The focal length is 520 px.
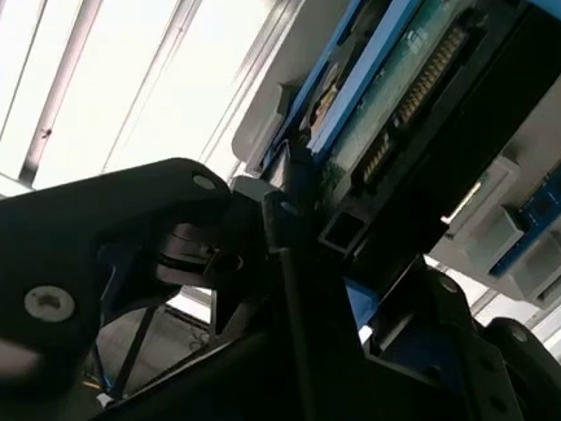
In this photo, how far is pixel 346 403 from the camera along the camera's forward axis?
69 millimetres

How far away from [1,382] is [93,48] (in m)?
0.231

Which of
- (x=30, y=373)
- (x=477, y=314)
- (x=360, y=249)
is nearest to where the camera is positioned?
(x=30, y=373)

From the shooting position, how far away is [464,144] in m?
0.102

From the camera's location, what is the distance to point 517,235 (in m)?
0.269

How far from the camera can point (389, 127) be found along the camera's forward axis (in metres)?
0.109

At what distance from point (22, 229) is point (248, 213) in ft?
0.161

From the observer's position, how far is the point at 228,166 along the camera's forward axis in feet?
0.952

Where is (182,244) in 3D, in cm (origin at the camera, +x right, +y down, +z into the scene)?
(-2.0, 0.7, 10.6)

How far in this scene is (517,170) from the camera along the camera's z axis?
26.3cm

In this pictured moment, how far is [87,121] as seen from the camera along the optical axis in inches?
11.13

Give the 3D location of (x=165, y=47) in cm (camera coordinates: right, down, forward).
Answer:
(-5.7, -8.1, 26.0)

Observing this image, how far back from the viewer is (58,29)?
0.260 m

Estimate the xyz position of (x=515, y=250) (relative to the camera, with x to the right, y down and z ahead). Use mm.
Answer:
(128, 22, 273)

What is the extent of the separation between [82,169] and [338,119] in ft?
0.661

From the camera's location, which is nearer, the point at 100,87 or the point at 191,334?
the point at 100,87

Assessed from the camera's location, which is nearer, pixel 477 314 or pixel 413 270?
pixel 413 270

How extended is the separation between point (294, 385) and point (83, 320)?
3.0cm

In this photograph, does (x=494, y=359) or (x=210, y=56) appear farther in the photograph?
(x=210, y=56)

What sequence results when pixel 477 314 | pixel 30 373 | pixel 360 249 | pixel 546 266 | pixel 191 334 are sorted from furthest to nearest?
pixel 191 334
pixel 477 314
pixel 546 266
pixel 360 249
pixel 30 373

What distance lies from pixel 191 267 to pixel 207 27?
17.9 cm

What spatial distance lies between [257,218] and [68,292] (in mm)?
51

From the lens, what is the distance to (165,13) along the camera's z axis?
0.252 meters
